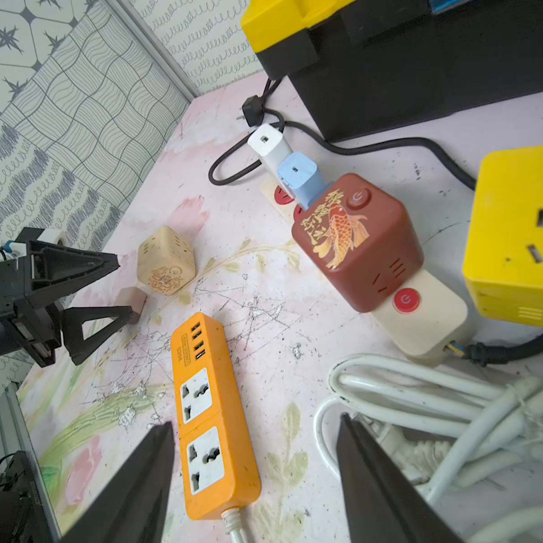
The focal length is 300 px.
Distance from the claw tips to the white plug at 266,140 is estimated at 25.1 cm.
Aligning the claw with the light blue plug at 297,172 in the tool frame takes 3.6 cm right and 3.8 cm up.
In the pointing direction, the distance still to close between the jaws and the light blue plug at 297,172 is 20.3 cm.
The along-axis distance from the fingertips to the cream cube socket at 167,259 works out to 27.2 cm.
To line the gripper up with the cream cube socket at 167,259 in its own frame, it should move 10.6 cm left and 7.1 cm down.
